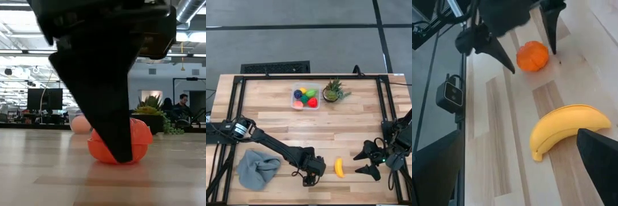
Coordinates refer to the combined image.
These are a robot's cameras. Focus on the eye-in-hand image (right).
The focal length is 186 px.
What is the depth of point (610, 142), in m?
0.084
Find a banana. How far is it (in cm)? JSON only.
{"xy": [566, 128], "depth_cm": 20.8}
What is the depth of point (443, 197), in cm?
7.9
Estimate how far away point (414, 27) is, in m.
0.723
